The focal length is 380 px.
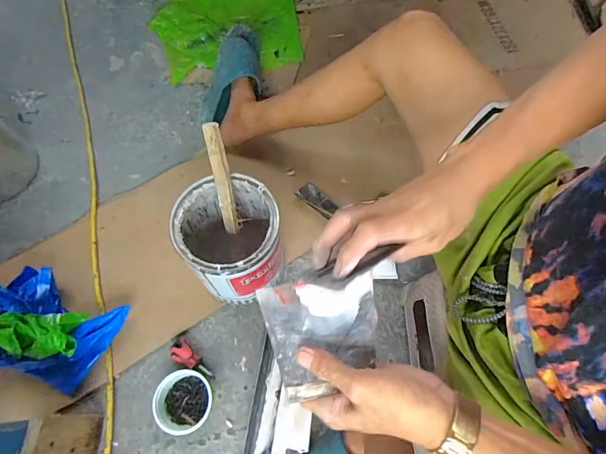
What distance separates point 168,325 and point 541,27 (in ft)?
3.800

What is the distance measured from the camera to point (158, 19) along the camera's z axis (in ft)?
3.250

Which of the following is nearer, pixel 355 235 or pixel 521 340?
pixel 355 235

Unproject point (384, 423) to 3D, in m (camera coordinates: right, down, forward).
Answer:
(0.062, 0.149, 0.286)

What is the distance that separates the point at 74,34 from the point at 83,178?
467 millimetres

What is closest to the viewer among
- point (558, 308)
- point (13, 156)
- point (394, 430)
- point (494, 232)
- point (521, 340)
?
point (394, 430)

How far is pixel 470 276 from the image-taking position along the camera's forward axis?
433mm

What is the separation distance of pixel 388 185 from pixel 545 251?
1.596 ft

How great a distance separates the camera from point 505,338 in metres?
0.380

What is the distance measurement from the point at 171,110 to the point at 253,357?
615mm

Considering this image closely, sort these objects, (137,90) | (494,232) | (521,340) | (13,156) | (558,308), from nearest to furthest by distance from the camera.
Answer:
(558,308) → (521,340) → (494,232) → (13,156) → (137,90)

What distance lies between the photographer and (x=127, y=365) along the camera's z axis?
2.226 feet

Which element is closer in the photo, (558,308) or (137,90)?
(558,308)

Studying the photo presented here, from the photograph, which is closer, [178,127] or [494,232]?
[494,232]

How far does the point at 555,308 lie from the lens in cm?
32.3

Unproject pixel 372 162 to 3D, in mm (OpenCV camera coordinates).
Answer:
(152, -141, 824)

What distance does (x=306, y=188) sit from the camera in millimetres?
807

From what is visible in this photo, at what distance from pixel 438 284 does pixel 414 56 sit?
1.046 feet

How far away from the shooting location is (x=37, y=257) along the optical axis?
29.97 inches

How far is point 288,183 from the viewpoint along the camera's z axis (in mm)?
814

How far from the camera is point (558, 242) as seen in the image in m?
0.326

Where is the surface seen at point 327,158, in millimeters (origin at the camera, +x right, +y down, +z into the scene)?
(54, -151, 833)

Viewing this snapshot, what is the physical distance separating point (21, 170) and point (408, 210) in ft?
2.847
